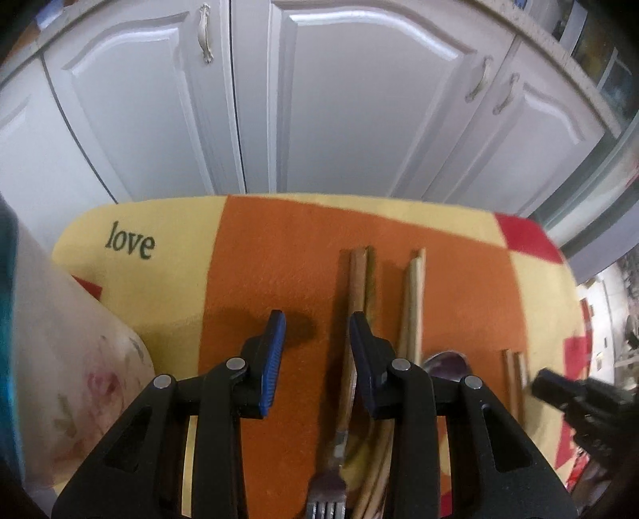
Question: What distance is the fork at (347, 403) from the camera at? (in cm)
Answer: 12.3cm

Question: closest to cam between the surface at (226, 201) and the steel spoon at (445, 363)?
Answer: the steel spoon at (445, 363)

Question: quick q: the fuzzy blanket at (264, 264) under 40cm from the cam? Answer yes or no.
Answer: yes

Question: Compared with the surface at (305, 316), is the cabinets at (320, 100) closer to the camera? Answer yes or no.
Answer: no

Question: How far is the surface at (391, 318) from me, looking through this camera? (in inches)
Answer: 5.9in

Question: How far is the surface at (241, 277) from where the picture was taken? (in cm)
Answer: 15.2cm

